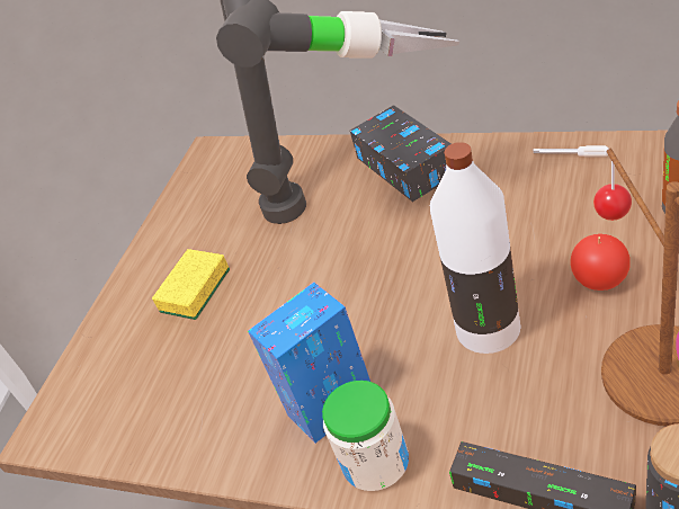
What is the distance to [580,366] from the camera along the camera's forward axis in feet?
3.531

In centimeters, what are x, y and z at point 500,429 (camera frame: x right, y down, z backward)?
(19.9, 21.6, -103.8)

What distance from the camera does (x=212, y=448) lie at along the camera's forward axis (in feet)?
3.675

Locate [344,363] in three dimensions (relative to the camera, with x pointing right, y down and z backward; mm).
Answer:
(6, 135, -1047)

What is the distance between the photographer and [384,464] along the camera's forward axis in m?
0.981

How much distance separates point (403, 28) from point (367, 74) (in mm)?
1793

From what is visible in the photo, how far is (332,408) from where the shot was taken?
38.29 inches

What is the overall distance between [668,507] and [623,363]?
0.250m

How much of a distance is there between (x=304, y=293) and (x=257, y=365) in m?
0.221

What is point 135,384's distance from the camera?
1.234 meters

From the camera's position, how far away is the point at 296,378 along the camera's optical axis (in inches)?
39.54

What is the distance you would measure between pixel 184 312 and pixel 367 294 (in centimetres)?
28.5

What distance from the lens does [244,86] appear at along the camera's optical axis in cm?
123.6

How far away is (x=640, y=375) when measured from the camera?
3.379 feet

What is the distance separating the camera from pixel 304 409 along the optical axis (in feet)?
3.413

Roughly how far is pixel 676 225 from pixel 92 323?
0.899 metres

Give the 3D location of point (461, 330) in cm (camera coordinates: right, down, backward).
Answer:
(16.2, 10.1, -112.0)

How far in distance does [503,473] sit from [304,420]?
25.4cm

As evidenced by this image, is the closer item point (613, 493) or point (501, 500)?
point (613, 493)
